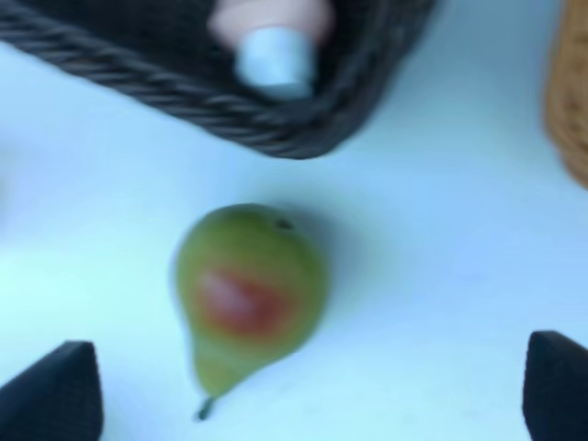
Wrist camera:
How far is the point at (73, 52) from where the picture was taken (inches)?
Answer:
approximately 7.6 in
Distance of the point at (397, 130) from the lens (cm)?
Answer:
approximately 26.9 cm
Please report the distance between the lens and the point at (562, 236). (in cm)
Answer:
approximately 25.9 cm
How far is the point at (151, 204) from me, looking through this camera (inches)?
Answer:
approximately 11.4 in
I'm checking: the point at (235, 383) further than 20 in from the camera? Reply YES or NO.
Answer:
NO
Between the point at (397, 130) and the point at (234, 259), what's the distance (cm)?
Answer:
approximately 10.5 cm
